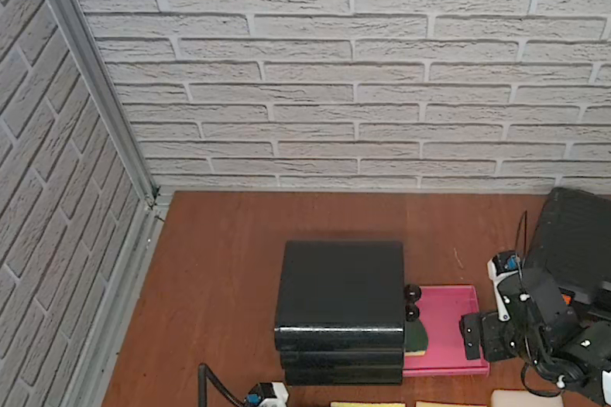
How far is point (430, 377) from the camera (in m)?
0.95
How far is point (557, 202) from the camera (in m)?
1.13
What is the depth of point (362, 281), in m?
0.86
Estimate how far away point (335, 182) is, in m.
1.26
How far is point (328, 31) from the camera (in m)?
0.99
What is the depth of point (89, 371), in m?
1.01
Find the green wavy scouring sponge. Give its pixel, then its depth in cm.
(416, 343), 96.6 cm
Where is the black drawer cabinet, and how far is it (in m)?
(341, 306), 0.835 m
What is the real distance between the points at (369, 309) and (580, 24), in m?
0.62
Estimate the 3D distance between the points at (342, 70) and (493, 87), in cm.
29.2
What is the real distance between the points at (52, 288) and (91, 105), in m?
0.35
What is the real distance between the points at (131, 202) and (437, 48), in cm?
72.6
